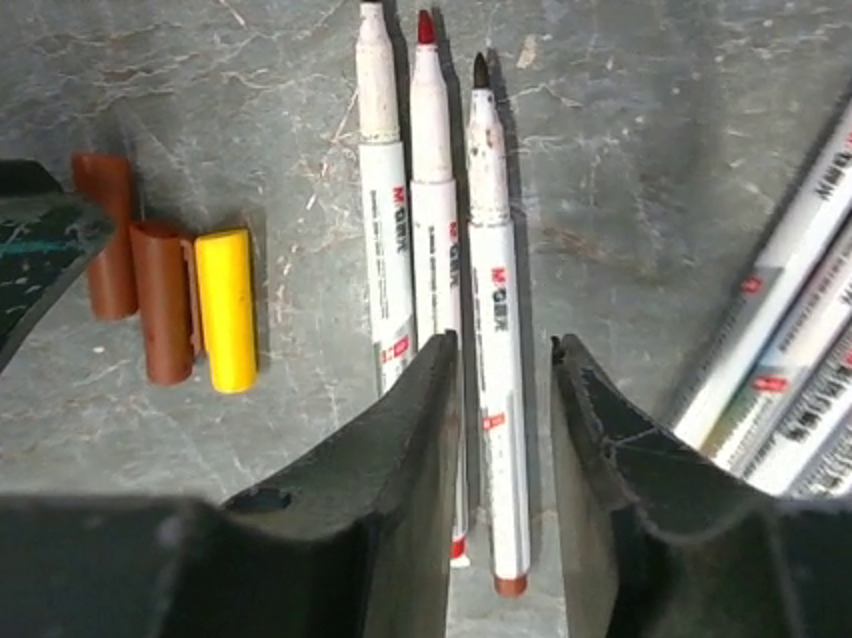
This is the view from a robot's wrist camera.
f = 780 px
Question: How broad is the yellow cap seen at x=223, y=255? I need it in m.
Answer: Roughly 0.012 m.

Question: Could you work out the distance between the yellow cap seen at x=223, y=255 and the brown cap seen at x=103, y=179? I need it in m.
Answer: Roughly 0.033 m.

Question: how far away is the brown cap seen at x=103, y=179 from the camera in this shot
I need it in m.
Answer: Roughly 0.181 m.

